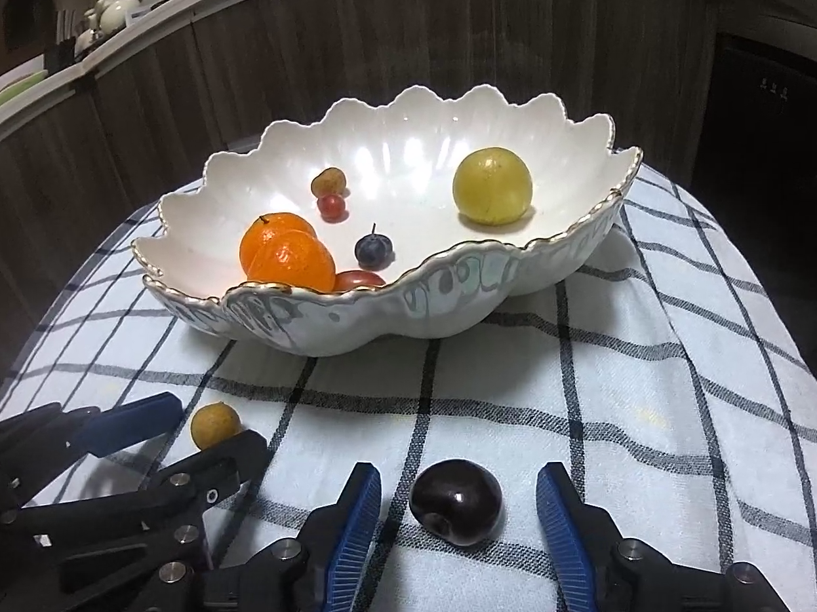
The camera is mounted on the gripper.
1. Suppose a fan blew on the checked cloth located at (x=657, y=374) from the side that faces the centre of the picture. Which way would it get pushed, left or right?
Right
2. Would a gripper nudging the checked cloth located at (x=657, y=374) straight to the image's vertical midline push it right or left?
Left
